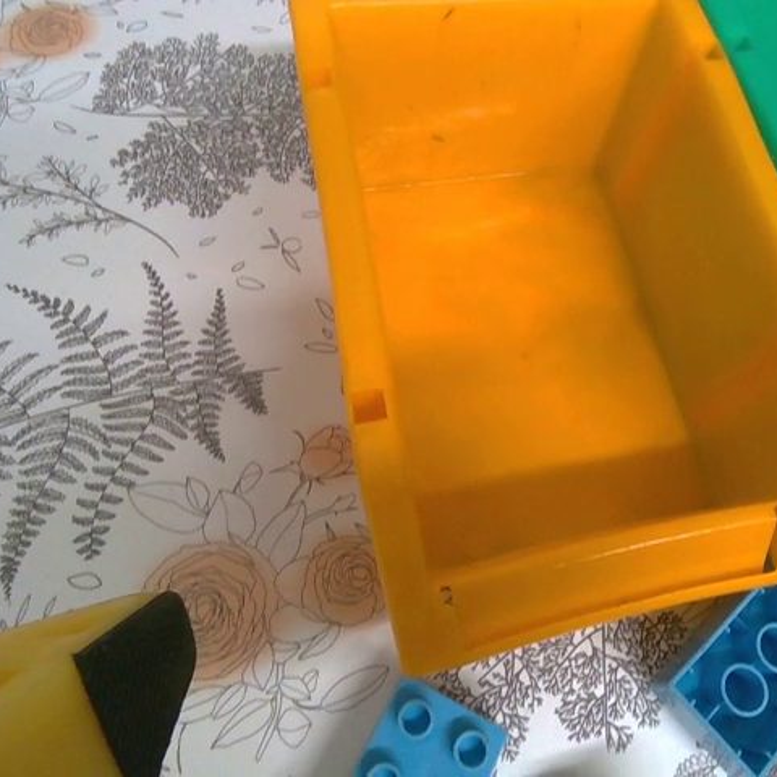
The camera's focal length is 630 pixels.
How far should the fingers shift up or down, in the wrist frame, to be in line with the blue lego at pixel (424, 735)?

7.5 cm down

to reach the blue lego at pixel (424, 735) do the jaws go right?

no

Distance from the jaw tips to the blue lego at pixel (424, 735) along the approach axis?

3.4 cm

